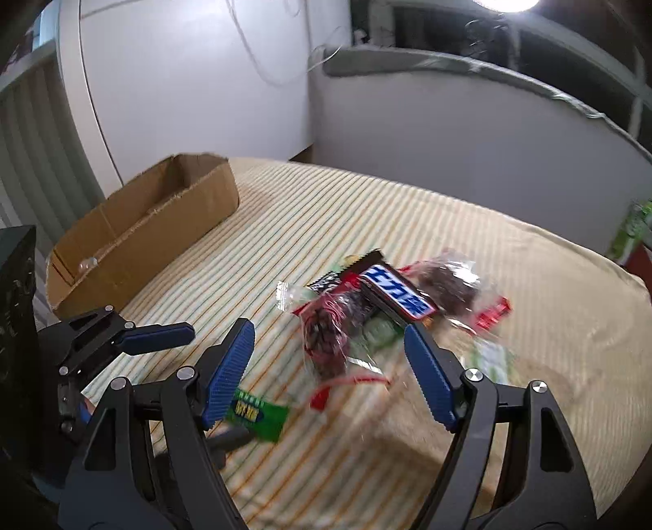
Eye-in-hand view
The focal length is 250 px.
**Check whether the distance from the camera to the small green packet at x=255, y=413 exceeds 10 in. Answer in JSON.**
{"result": false}

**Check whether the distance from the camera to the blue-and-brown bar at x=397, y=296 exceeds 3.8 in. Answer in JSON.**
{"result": true}

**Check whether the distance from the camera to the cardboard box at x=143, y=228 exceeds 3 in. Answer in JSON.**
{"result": true}

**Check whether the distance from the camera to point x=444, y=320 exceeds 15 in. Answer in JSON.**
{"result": false}

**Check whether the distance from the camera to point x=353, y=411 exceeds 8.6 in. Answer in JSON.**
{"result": false}

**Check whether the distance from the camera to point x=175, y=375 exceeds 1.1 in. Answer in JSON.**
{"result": true}

